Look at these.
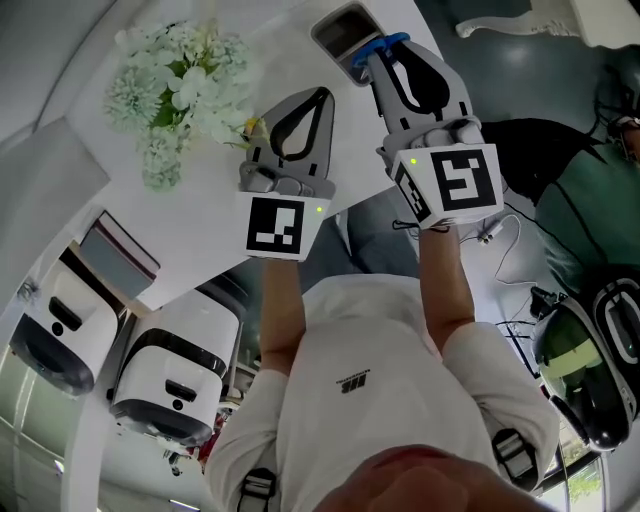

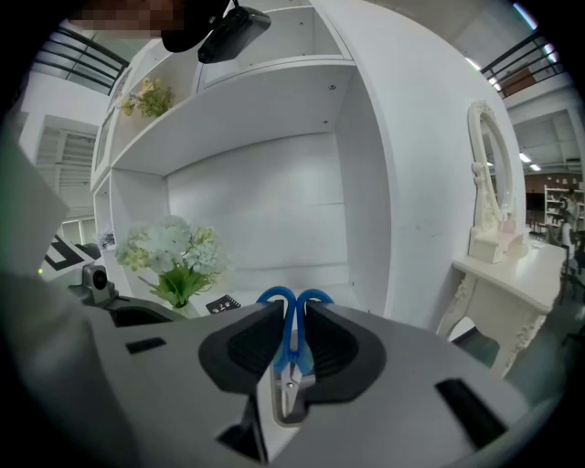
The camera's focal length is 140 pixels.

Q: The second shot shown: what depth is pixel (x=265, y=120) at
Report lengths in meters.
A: It's about 0.285 metres away.
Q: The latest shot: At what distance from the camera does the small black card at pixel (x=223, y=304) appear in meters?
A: It's roughly 0.357 metres from the lens.
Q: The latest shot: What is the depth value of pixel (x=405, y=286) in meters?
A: 0.428 metres or so.
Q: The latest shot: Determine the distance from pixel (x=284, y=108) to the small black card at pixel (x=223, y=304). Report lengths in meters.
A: Approximately 0.541 metres.
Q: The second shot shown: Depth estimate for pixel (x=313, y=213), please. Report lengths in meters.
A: 0.423 metres.
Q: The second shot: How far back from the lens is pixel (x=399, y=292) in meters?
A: 0.433 metres.
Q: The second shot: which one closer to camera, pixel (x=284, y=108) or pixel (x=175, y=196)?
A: Pixel (x=284, y=108) is the nearer one.
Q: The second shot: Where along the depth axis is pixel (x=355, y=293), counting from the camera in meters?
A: Its depth is about 0.361 metres.
